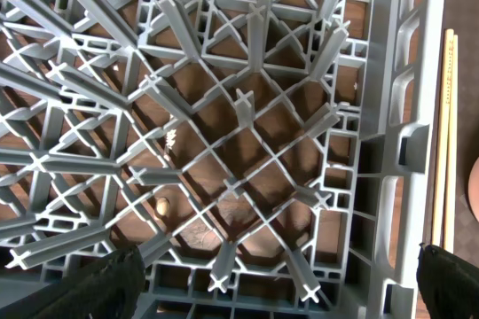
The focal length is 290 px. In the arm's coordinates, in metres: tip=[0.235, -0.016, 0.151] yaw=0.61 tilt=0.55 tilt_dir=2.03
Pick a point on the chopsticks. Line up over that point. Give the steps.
Chopsticks: at (447, 133)
Spot straight below the gripper: (260, 215)
Offset right in the image: about 0.171 m
Offset up in the image: about 0.075 m
Image right, in the arm's axes = (cos(yaw), sin(yaw)) = (cos(0.61), sin(0.61)) = (0.820, 0.573)
Image up, in the arm's axes = (-sin(yaw), cos(yaw)) = (-0.573, 0.820)
Move = offset right * image right + offset up * image up = 0.171 * (0.820, 0.573) + 0.075 * (-0.573, 0.820) = (0.097, 0.159) m
Goal = tip + move = (0.235, -0.016) + (0.097, 0.159) = (0.332, 0.143) m
Distance to move = sqrt(0.097^2 + 0.159^2) = 0.186 m
Lined up before moving (within 0.02 m)? 0.186 >= 0.02, so no
